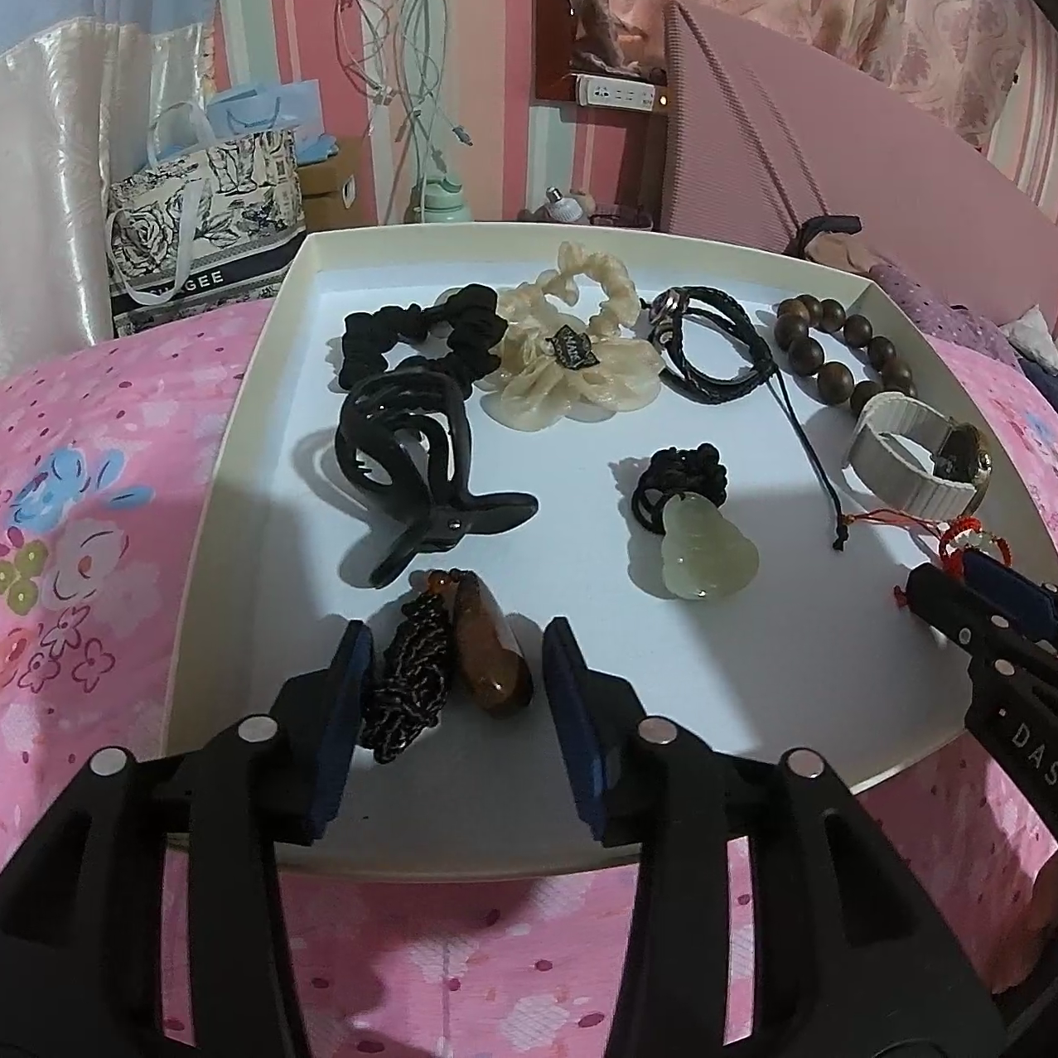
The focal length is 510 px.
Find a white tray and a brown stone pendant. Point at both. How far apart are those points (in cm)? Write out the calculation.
White tray: at (812, 655), depth ~ 12.2 cm
Brown stone pendant: at (490, 663), depth ~ 11.0 cm
Gap across the image ~ 10.0 cm
Depth gap = 12.2 - 11.0 = 1.2 cm
Straight-line distance = sqrt(gap across the image**2 + depth gap**2) = sqrt(10.0**2 + 1.2**2) = 10.1 cm
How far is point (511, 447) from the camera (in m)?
0.168
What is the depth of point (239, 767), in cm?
6.5
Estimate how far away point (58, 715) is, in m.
0.108
